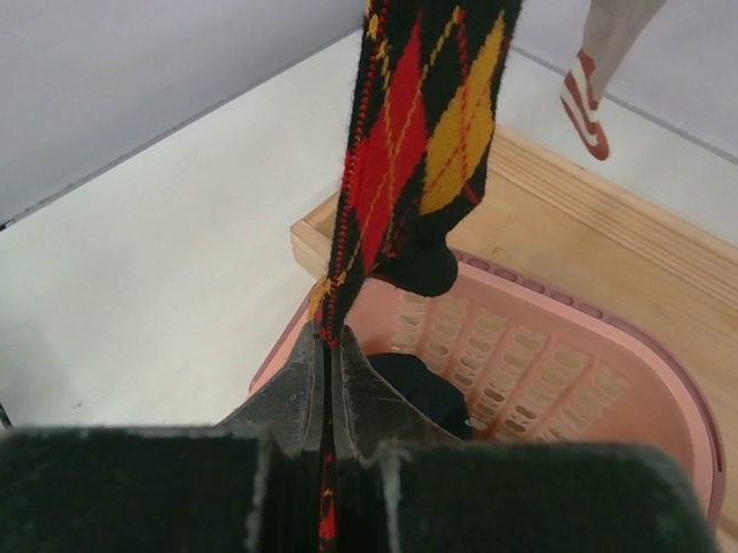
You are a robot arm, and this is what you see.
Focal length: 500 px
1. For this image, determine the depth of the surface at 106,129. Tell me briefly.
The surface at 106,129 lies at roughly 57.9 cm from the camera.
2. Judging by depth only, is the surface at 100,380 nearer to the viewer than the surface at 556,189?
yes
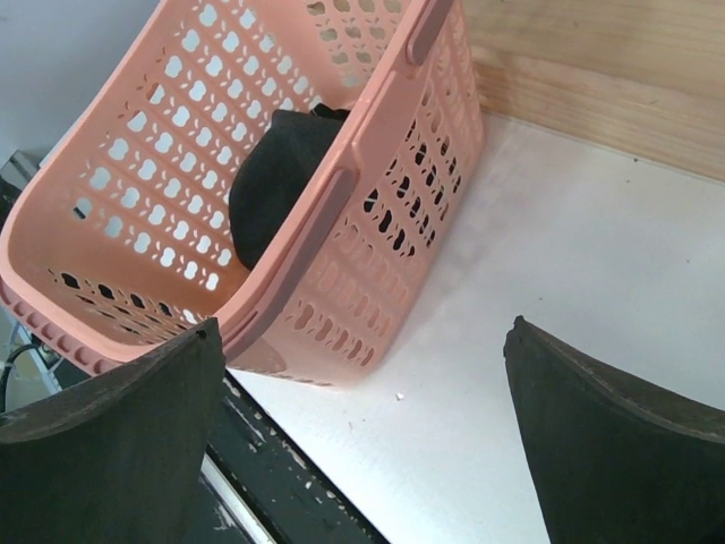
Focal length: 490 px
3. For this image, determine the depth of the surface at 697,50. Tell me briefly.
The surface at 697,50 lies at roughly 32.7 cm from the camera.
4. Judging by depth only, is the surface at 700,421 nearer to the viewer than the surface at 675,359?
yes
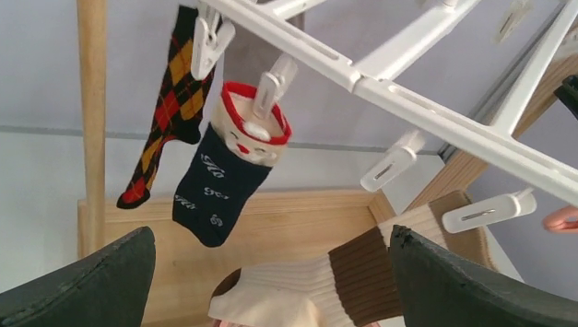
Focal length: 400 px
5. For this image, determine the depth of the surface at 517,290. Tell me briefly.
The surface at 517,290 lies at roughly 8.5 cm from the camera.
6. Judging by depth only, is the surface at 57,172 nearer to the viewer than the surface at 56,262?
no
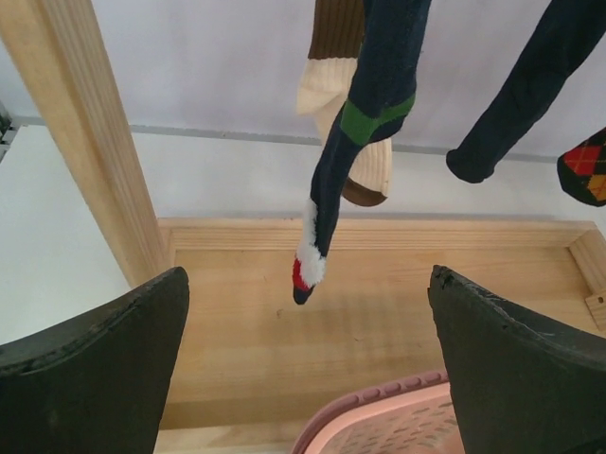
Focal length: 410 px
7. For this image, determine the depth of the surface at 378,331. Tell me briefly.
The surface at 378,331 lies at roughly 46.4 cm from the camera.
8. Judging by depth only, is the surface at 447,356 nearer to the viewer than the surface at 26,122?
yes
